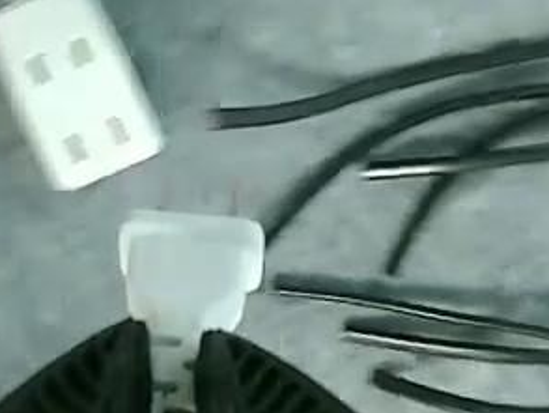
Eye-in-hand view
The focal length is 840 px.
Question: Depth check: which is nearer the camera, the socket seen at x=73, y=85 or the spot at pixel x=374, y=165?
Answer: the socket seen at x=73, y=85

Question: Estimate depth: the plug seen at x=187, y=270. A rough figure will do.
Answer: 132 mm

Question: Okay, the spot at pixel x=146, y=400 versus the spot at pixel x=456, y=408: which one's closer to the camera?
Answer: the spot at pixel x=146, y=400

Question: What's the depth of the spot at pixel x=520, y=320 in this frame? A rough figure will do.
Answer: 257 mm

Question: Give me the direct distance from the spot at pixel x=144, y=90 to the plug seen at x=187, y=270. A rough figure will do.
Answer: 108 mm

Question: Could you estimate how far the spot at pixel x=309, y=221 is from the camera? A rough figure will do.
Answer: 242 mm

